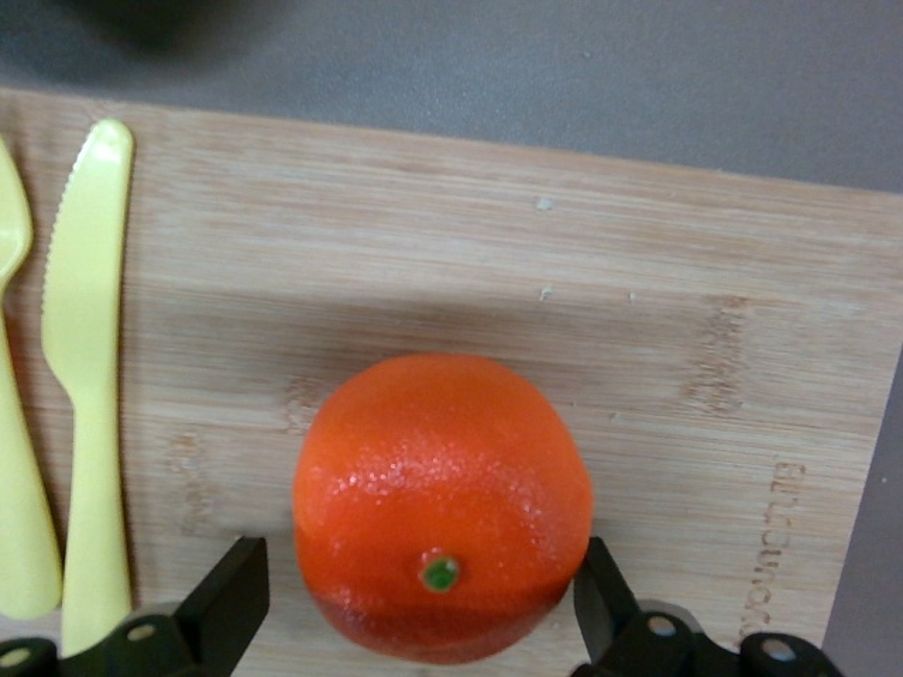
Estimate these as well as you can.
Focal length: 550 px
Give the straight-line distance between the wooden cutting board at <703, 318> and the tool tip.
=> 10.9 cm
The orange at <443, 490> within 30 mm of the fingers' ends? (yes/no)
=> No
